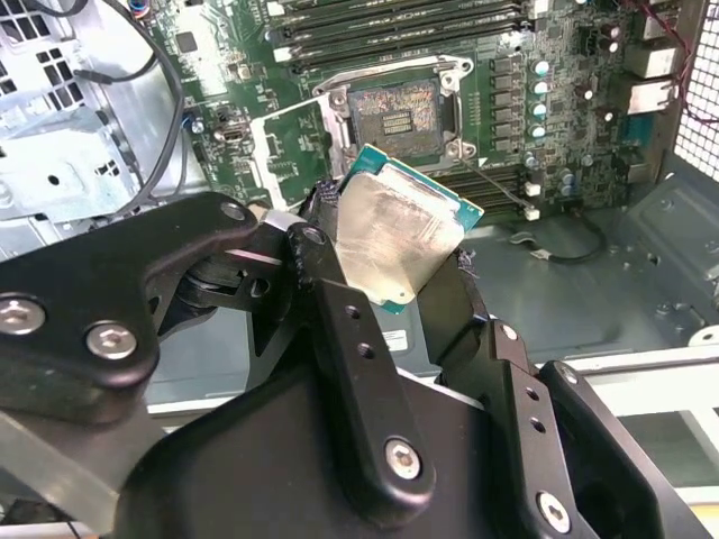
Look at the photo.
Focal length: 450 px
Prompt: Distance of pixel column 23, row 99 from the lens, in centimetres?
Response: 24.8 centimetres

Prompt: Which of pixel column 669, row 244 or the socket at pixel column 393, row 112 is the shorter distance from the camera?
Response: pixel column 669, row 244

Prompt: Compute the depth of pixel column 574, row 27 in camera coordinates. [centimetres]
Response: 26.4 centimetres

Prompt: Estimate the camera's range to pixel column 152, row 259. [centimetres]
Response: 7.8 centimetres

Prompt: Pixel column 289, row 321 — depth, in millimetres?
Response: 96 millimetres

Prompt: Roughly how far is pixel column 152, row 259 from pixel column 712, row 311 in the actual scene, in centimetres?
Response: 24.7 centimetres

